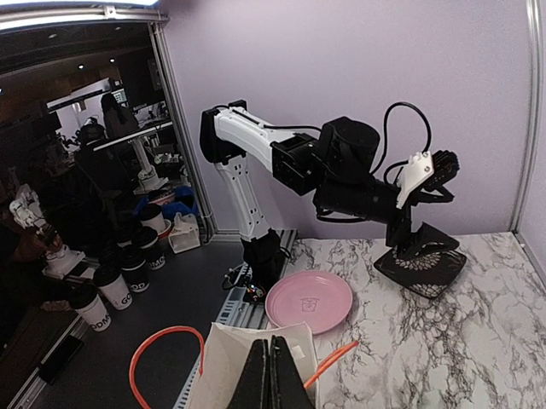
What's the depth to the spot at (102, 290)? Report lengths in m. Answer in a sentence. From where the picture was taken, the spot at (102, 290) is about 0.681 metres away.
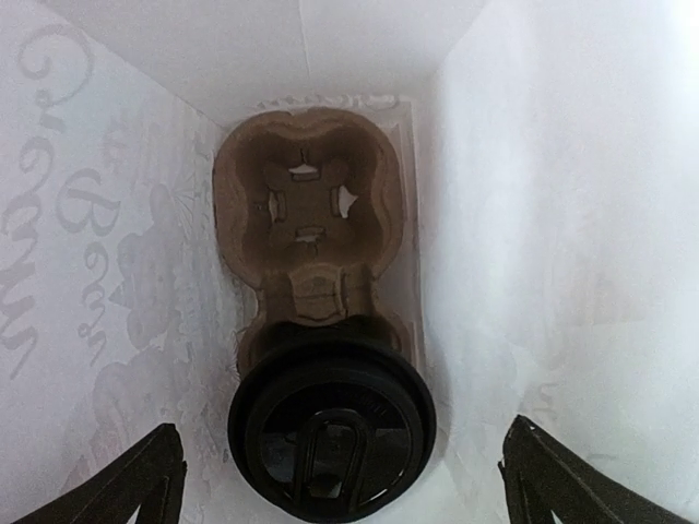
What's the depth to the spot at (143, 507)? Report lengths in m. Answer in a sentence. From where the picture was taken, the spot at (143, 507) is about 0.075 metres away.
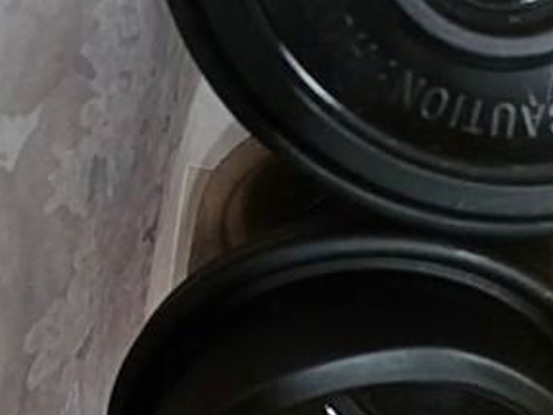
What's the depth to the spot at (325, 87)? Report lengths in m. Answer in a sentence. From where the picture was taken, the spot at (325, 87) is about 0.096 metres away.
